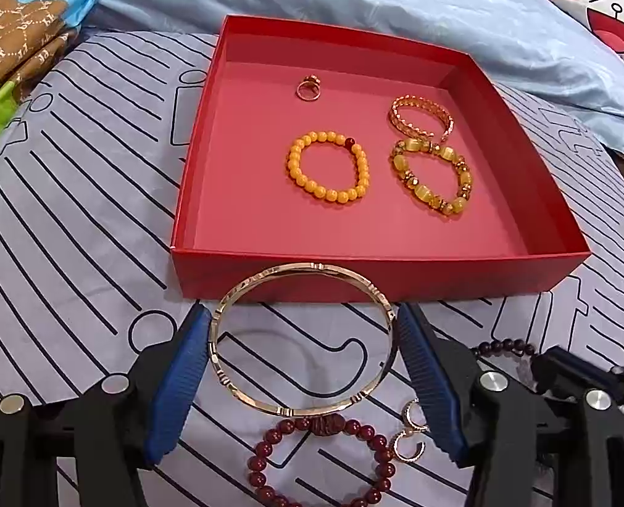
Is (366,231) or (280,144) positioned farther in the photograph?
(280,144)

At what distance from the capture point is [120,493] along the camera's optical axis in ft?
0.16

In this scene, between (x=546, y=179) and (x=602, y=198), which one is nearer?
(x=546, y=179)

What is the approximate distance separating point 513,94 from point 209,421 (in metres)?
0.46

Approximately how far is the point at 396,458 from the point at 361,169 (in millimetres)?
186

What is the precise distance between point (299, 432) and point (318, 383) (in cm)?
2.7

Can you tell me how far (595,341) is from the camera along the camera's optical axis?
0.22 metres

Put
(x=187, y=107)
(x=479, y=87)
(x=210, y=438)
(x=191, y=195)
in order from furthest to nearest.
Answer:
(x=479, y=87), (x=187, y=107), (x=191, y=195), (x=210, y=438)

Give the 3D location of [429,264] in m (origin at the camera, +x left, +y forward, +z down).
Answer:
(-0.056, 0.174, 0.006)

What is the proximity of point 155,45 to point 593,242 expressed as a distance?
18.12 inches

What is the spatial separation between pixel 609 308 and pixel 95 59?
0.51 m

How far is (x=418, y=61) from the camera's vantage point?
0.32 meters

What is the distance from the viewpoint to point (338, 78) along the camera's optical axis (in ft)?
1.06

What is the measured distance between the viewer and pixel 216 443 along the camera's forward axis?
158 mm

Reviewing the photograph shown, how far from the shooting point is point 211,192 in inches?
9.03

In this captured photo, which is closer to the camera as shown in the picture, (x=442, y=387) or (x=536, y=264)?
(x=442, y=387)

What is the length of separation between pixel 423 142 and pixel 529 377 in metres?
0.19

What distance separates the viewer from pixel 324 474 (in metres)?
0.16

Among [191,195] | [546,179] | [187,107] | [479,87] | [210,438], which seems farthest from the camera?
[479,87]

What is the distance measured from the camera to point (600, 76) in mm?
478

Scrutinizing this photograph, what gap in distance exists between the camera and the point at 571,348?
0.21 meters

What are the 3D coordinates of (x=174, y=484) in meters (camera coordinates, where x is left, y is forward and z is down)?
(0.061, 0.143, 0.108)

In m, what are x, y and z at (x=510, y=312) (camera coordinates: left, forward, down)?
(-0.129, 0.222, 0.041)
